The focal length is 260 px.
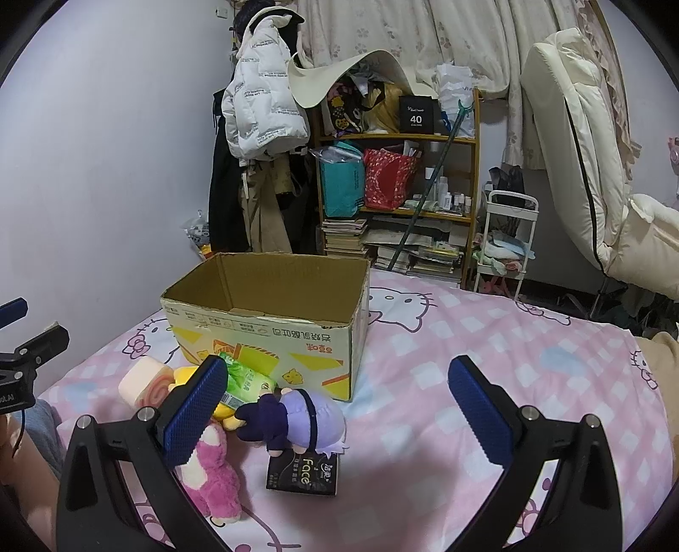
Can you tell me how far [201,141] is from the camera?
1070 mm

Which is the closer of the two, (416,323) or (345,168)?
(416,323)

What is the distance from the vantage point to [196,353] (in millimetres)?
303

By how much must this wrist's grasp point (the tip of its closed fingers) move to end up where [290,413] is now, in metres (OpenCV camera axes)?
(-0.044, 0.085, 0.088)

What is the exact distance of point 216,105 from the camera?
902 mm

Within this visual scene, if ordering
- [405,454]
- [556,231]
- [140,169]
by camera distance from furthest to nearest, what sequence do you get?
1. [556,231]
2. [140,169]
3. [405,454]

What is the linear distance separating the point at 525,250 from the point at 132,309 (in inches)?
68.70

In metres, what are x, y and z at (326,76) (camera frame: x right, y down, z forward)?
(-0.042, -0.786, 0.778)

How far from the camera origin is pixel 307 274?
0.369 meters

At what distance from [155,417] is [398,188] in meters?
1.089

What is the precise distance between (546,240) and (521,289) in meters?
0.303

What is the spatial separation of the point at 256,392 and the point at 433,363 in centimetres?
22.5

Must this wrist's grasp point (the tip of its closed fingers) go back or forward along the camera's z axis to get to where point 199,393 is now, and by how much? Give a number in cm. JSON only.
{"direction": "back", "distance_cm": 5.3}

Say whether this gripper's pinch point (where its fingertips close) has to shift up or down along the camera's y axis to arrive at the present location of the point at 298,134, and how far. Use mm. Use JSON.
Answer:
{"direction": "up", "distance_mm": 542}

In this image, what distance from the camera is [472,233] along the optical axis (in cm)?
95.4

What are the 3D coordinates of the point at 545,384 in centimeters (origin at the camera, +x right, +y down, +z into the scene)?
(28.1, 14.0, 25.1)

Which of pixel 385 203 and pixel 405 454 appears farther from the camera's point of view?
pixel 385 203

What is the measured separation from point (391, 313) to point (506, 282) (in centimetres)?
102.6

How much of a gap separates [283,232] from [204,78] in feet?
3.292

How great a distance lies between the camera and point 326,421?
0.716ft

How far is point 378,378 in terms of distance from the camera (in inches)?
12.12

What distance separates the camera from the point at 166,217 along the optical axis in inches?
40.90

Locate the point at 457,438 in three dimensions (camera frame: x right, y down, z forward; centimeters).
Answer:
(12.7, 16.7, 22.0)

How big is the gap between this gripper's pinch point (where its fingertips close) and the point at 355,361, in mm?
153

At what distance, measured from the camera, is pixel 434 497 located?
0.167 m

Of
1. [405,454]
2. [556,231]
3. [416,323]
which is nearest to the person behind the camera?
[405,454]

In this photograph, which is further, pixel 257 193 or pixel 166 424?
pixel 257 193
